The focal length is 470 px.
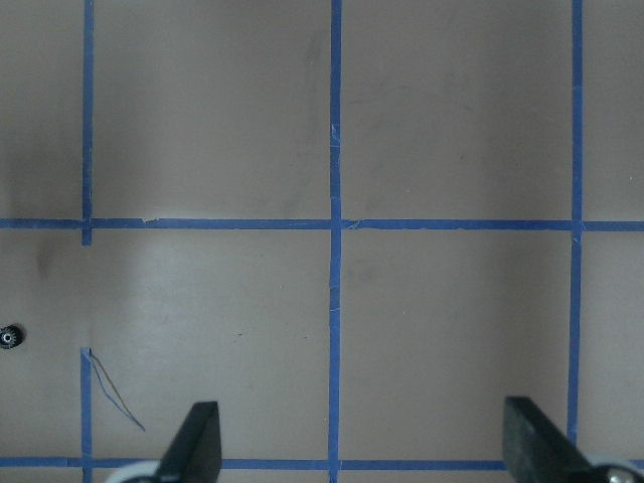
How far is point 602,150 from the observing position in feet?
1.521

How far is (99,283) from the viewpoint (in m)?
0.465

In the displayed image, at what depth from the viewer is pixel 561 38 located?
0.462 meters

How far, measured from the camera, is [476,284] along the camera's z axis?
0.466 metres

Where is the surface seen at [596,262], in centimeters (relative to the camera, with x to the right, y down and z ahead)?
(27.1, 2.0, 46.6)

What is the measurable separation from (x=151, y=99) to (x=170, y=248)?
14.8cm

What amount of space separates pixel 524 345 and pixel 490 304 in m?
0.054

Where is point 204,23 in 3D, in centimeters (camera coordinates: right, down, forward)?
(-11.8, -21.5, 46.1)

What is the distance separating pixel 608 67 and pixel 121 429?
60.4cm

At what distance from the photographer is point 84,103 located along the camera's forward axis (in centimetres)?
46.1

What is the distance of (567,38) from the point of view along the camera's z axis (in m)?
0.462

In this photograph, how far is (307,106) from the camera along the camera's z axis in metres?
0.462

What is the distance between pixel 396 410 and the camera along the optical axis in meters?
0.468

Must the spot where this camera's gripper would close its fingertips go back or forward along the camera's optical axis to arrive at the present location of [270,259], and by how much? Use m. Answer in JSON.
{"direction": "forward", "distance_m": 0.305}

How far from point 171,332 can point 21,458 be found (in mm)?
200

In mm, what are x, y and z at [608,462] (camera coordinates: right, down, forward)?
(287, 223, 469)

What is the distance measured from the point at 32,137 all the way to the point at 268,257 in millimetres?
262

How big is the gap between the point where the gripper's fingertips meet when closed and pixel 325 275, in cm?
30.6

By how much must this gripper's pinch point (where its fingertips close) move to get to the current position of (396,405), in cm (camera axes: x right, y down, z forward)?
(6.1, 10.6, 30.7)

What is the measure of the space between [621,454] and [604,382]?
76 mm

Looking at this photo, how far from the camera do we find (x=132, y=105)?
0.462 m

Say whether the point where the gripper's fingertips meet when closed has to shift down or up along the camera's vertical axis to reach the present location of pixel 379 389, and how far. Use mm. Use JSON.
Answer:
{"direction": "down", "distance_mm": 90}
